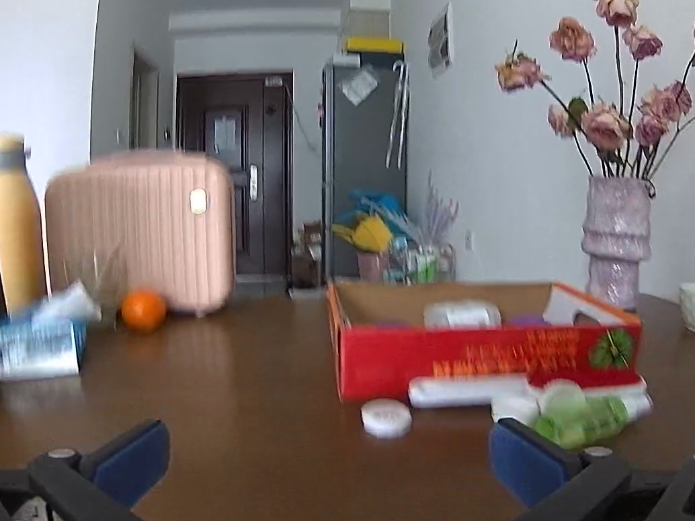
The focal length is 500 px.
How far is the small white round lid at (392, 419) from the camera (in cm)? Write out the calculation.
Physical size ≈ 4.2 cm
Opposite edges: (361, 419), (412, 419)
Apparent size = 412 − 361 = 51 px
Depth = focal length × physical size / apparent size = 500 × 4.2 / 51 = 41.2 cm
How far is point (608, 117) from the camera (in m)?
0.614
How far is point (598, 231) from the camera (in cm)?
79.8
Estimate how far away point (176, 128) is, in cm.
466.2
